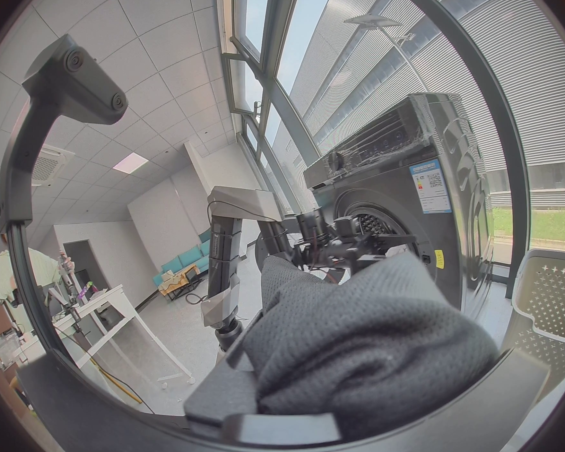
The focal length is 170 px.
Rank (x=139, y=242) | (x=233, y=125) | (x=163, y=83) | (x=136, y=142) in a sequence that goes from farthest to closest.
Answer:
(x=139, y=242) > (x=233, y=125) > (x=136, y=142) > (x=163, y=83)

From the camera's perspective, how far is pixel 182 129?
8.903ft

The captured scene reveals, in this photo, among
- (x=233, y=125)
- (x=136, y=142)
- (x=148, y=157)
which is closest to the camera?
(x=136, y=142)

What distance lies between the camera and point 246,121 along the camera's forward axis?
2.909 meters

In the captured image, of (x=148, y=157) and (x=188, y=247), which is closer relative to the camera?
(x=148, y=157)

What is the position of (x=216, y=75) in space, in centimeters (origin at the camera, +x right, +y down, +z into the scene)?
(-99.8, -226.0, 184.9)

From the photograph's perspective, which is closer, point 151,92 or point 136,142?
point 151,92

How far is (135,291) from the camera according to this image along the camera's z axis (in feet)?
12.466

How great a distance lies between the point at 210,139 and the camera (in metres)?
3.630

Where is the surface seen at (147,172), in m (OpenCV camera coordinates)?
(-3.340, -1.296, 3.299)

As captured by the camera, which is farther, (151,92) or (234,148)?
(234,148)

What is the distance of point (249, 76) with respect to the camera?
1916mm

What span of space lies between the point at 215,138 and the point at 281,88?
290.6 centimetres

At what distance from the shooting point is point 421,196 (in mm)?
287

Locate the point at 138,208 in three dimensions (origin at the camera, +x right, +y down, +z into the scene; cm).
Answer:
(-442.1, -49.8, 414.7)

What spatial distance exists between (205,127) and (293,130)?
103.65 inches

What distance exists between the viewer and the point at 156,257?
4.382 meters

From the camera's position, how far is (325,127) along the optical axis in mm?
1289

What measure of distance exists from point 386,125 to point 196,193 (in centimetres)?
497.6

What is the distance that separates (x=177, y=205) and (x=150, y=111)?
2987mm

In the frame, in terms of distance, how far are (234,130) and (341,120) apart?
3582 mm

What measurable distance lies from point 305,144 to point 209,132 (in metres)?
2.917

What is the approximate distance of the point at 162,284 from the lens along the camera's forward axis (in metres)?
3.150
